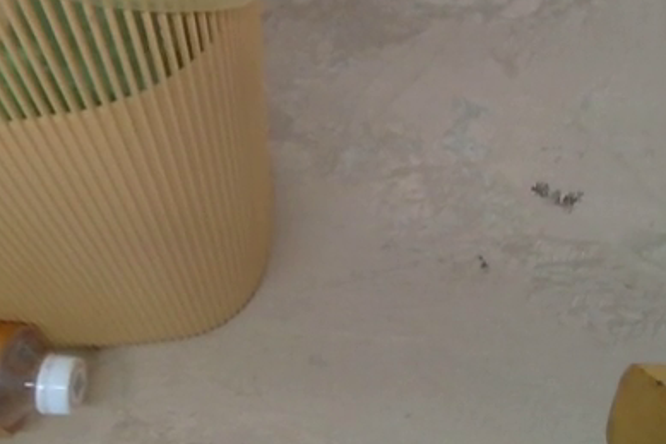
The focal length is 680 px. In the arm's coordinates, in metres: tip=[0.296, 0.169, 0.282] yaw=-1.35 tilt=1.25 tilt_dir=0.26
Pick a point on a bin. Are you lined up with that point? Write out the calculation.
Bin: pixel (36, 191)
Going straight down, the gripper lands: below the image
Offset right in the image ≈ -0.117 m
Offset up in the image ≈ 0.147 m
Image right, in the arm's axes = (cos(yaw), sin(yaw)) = (cos(-1.35), sin(-1.35)) = (0.219, -0.976)
Image up, in the arm's axes = (-sin(yaw), cos(yaw)) = (0.976, 0.219)
Move = offset right · image right + offset up · image up = -0.117 · (0.219, -0.976) + 0.147 · (0.976, 0.219) = (0.118, 0.146) m
Goal = tip + move = (0.296, 0.169) + (0.118, 0.146) = (0.414, 0.315) m
Distance to move = √(0.118² + 0.146²) = 0.188 m
Lined up (within 0.02 m)? 0.188 ≥ 0.02, so no
